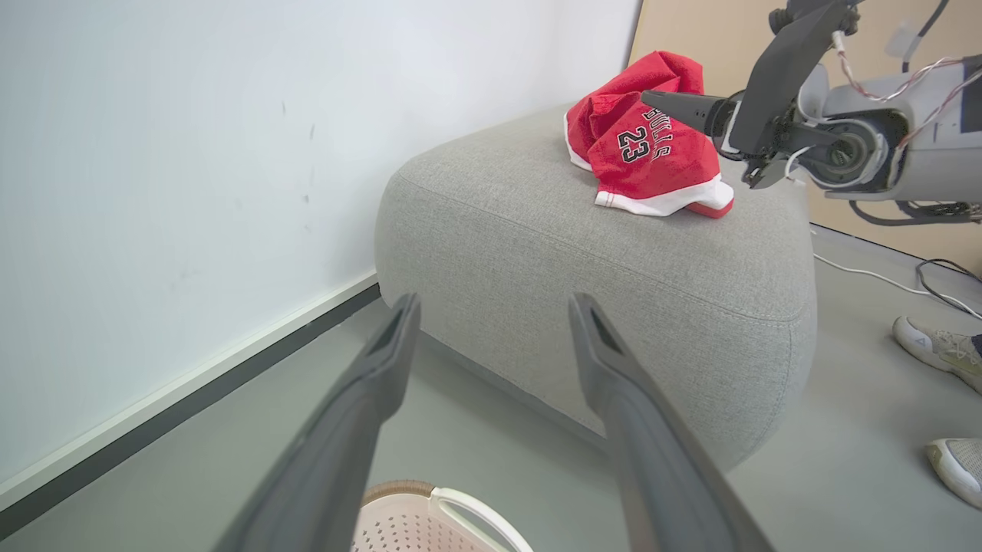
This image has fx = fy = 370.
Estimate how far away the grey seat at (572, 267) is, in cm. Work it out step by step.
Real size ≈ 51.3 cm
Opposite edges: (381, 205), (813, 346)
Apparent size = √((813 - 381)² + (346 - 205)²) = 454 px
Depth = focal length × real size / apparent size = 370 × 51.3 / 454 = 41.8 cm
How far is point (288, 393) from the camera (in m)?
0.560
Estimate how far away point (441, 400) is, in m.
0.582
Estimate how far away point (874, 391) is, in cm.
67.4
